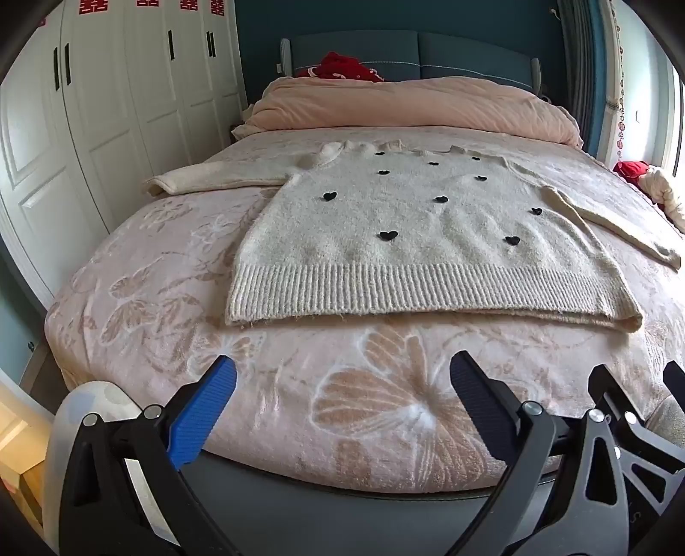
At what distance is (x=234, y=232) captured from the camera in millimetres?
348

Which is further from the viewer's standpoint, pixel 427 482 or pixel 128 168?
pixel 128 168

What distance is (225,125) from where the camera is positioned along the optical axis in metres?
1.60

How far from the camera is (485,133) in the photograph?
866 mm

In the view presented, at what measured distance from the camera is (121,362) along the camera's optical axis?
0.595ft

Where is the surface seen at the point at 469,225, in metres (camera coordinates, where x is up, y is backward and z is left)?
(0.065, -0.291, -0.157)

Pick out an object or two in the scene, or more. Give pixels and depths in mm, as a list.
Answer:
- bed (266, 411): 161 mm
- flat cream sweater (411, 231): 289 mm

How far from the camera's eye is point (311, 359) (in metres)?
0.19

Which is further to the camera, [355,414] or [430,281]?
[430,281]

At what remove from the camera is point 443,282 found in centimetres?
21.8

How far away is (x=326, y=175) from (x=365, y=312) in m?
0.33

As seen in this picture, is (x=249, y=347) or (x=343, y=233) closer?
(x=249, y=347)

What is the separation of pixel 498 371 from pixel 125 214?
1.47m

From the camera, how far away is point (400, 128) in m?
0.87

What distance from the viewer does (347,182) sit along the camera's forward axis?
0.41m

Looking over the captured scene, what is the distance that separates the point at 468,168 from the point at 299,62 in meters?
1.70

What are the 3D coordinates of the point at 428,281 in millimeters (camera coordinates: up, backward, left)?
(-3, -220, -76)

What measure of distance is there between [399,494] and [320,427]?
2.85 inches
